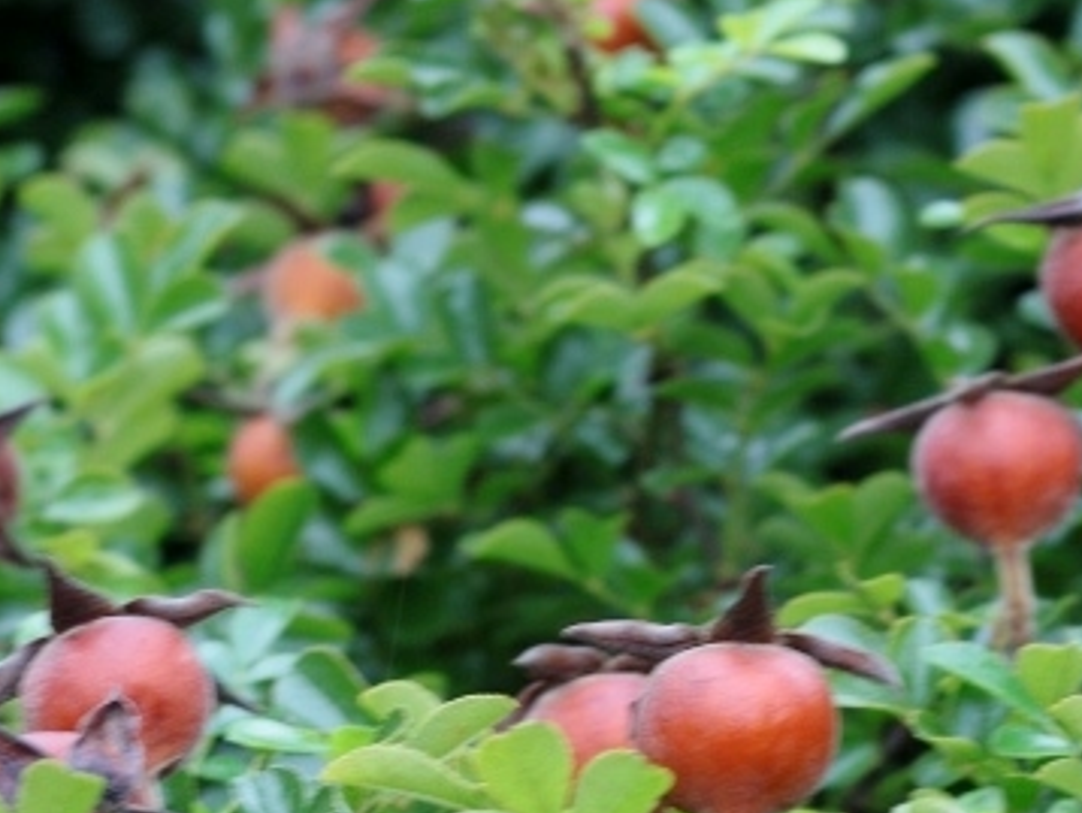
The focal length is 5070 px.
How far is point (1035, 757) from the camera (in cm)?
63.4
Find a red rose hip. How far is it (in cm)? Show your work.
Position in the image: (738, 729)
Edge pixels: (633, 711), (835, 751)
Size in pixels = √((835 - 633)² + (751 - 711)²) = 206 px
Physical size ≈ 2.4 cm
Depth = focal length × physical size / size in pixels = 5070 × 2.4 / 206 = 59.1 cm
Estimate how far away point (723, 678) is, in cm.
58.9
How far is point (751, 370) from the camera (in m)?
0.786
